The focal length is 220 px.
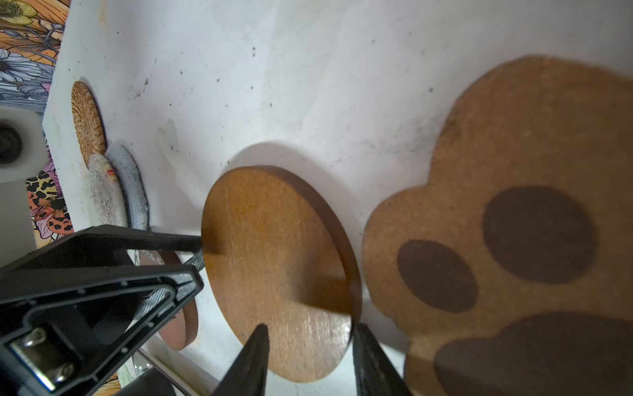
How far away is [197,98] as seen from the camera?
138 millimetres

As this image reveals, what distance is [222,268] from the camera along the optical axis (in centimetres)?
13.7

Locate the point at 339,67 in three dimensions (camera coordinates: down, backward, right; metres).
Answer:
(-0.049, -0.082, 0.011)

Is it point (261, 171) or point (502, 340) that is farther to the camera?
point (261, 171)

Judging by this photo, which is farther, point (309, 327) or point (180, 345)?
point (180, 345)

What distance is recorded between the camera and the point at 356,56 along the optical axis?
0.256ft

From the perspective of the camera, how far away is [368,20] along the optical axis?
0.242ft

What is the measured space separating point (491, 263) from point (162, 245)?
174 millimetres

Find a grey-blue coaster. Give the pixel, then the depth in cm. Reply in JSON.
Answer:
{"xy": [134, 185], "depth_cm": 21.5}

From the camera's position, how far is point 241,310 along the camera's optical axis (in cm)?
13.3

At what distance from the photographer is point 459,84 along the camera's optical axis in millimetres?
64

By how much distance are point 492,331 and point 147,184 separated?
262mm

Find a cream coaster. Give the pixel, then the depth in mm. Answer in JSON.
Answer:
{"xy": [104, 195], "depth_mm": 257}

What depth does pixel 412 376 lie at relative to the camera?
0.08 metres

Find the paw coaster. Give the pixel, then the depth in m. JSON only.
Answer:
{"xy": [513, 154], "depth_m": 0.055}

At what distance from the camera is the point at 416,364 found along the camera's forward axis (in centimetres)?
8.1

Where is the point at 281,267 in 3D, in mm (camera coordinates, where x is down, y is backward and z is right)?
(26, -105, -14)

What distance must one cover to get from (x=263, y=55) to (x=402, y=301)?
11.3cm

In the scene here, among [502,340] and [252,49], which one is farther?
[252,49]

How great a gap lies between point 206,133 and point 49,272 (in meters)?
0.10
